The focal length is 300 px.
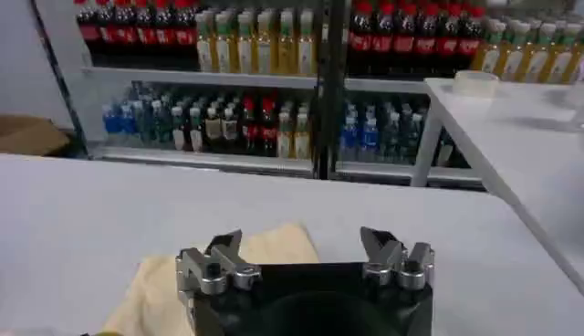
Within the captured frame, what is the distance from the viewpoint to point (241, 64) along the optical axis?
109.3 centimetres

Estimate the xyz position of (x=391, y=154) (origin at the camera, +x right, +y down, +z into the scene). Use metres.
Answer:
(0.375, -0.076, 1.188)

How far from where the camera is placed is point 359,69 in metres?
1.062

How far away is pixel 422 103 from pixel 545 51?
0.406 m

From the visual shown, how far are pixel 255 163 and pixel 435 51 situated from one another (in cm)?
75.9

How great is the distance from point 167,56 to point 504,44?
118.0 centimetres

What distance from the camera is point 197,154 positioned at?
122.9cm

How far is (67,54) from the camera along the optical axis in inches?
42.70

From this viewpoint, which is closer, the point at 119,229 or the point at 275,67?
the point at 119,229

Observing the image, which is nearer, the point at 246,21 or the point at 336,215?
the point at 336,215

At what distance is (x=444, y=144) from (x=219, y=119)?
2.868ft

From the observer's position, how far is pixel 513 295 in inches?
10.36

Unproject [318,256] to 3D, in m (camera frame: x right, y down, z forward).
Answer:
(0.022, 0.080, 0.297)

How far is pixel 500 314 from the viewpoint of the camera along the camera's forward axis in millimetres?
247

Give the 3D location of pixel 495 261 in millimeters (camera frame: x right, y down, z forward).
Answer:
(198, 86, 296)

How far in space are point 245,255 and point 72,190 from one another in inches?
9.87

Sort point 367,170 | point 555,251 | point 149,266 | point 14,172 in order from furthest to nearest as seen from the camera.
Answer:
1. point 367,170
2. point 14,172
3. point 555,251
4. point 149,266

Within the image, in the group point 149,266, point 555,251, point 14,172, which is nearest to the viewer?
point 149,266

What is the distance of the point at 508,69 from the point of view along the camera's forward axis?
101.2cm

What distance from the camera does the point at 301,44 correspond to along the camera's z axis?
3.415ft

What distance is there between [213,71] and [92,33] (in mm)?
456

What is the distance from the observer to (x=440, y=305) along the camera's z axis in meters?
0.253

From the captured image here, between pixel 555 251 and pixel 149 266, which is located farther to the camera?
pixel 555 251
